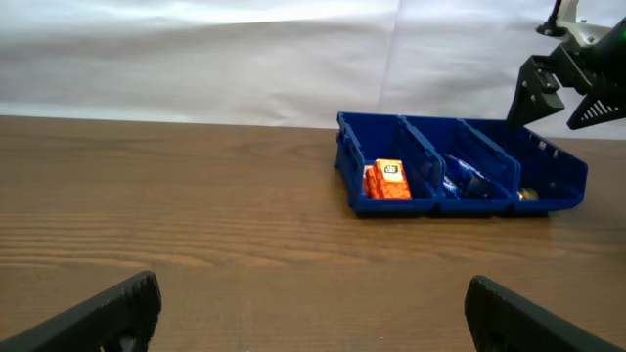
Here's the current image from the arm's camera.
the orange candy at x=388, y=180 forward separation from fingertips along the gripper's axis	288 mm
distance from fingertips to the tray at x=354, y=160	309 mm
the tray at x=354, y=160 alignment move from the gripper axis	41 mm right and 84 mm down
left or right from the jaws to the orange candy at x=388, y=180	right
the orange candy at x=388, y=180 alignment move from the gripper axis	84 mm right and 107 mm down
